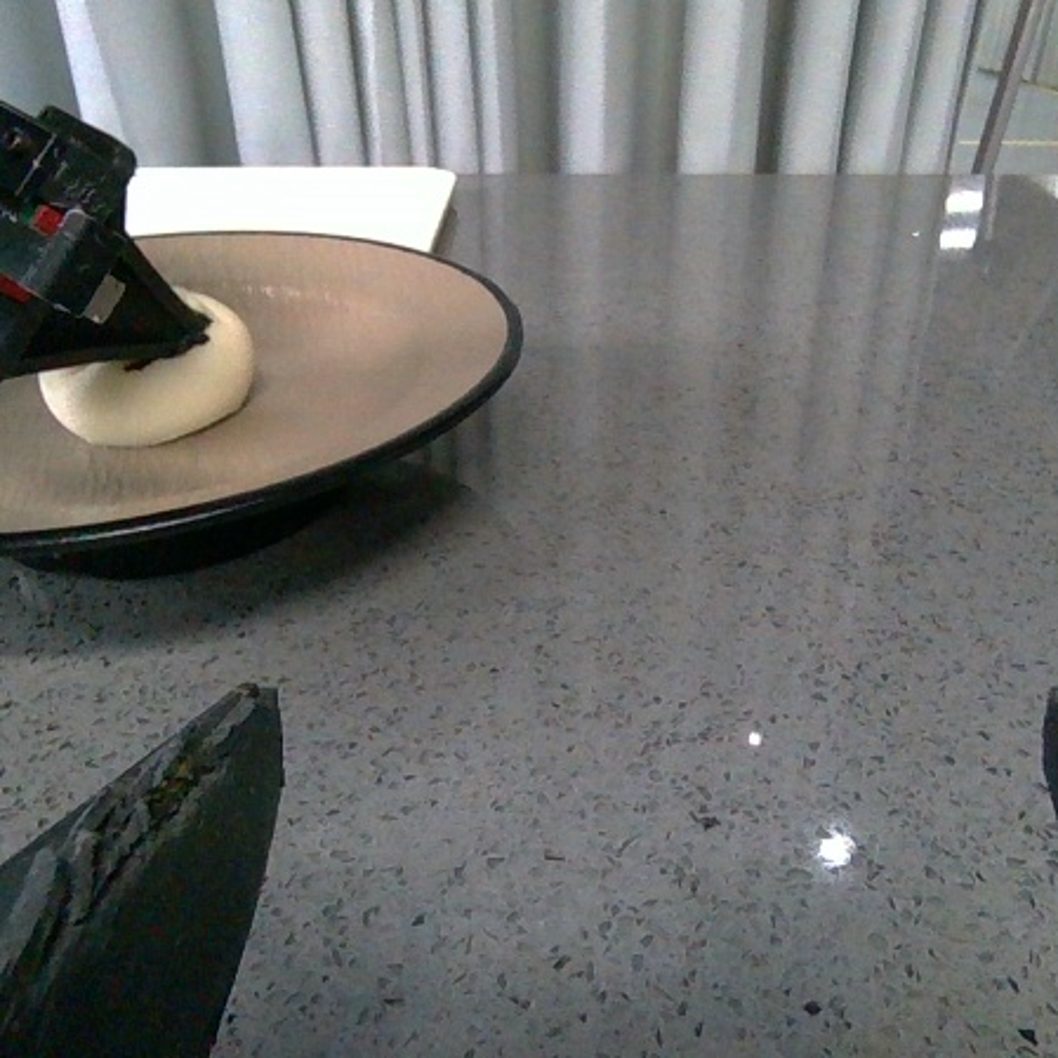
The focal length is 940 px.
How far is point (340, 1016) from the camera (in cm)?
14.9
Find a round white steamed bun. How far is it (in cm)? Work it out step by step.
Position in the image: (111, 404)
Endpoints: (73, 431), (245, 328)
Size in the image = sqrt((245 - 73)^2 + (431 - 328)^2) = 200 px
Real size: about 6.3 cm
Depth = focal length * real size / size in the image = 940 * 6.3 / 200 = 29.6 cm
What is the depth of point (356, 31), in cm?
66.8
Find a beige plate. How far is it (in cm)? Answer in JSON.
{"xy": [385, 340], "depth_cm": 32.8}
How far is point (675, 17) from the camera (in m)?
0.69
